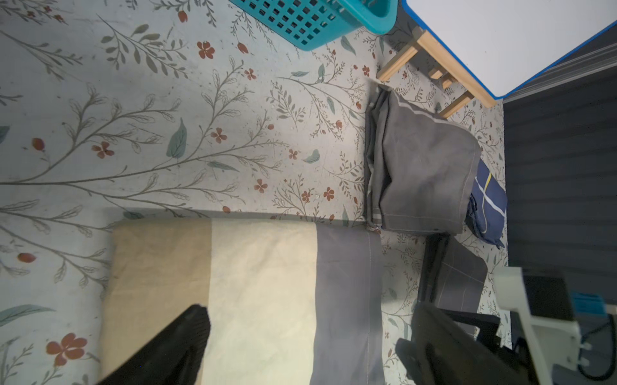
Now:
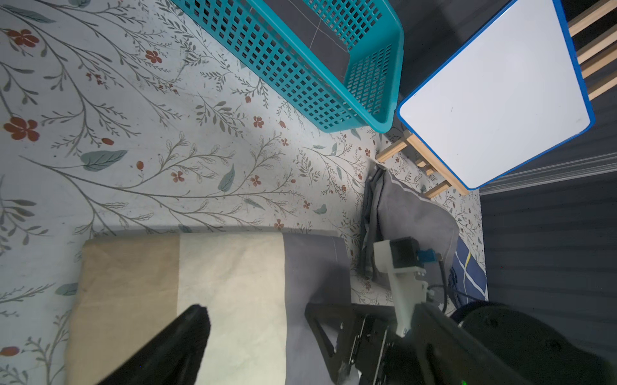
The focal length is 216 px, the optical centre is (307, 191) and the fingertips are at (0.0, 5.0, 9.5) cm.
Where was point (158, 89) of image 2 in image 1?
[28, 19]
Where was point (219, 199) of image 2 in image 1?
[172, 169]
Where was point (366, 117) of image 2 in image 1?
[359, 12]
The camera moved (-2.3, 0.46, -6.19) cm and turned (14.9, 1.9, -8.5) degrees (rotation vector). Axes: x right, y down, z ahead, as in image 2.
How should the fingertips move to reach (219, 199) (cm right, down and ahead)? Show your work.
In image 1: (172, 169)
Lens distortion: small
With the camera's turn undone = (172, 169) rotated by (-14.9, -1.9, 8.5) degrees = (163, 205)
Disparity in x = 163 - 219 = -56 px
Pixels from centre = 163 - 307 = -144 px
Depth = (focal length * move right - pixels from centre * move ahead) / disparity = (216 * (-2.3) - (-144) * (-6.19)) / (-56) = (-496.8 - 891.36) / (-56) = -1388.16 / (-56) = 24.8 cm
Right of the camera = (x - centre x) * depth / focal length = (219 - 307) * 24.8 / 216 = -10.1 cm
Down from the camera = (y - centre y) * depth / focal length = (199 - 191) * 24.8 / 216 = 0.9 cm
From the fingertips = (right, down, depth) - fingertips = (-10.1, 0.9, 24.8) - (0.0, 5.0, 9.5) = (-10.1, -4.1, 15.3) cm
Between the fingers? no
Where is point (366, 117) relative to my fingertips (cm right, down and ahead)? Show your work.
In image 1: (359, 12)
Lens distortion: small
With the camera's turn undone = (359, 12) rotated by (-14.9, -1.9, 8.5) degrees = (362, 99)
Disparity in y = 99 - 117 = -18 px
Pixels from centre = 99 - 191 = -92 px
Depth = (focal length * move down - pixels from centre * move ahead) / disparity = (216 * 0.46 - (-92) * (-6.19)) / (-18) = (99.36 - 569.48) / (-18) = -470.12 / (-18) = 26.1 cm
Right of the camera ≈ 7.2 cm
Down from the camera ≈ -8.4 cm
From the fingertips = (right, down, depth) - fingertips = (7.2, -8.4, 26.1) - (0.0, 5.0, 9.5) = (7.2, -13.4, 16.6) cm
Between the fingers? no
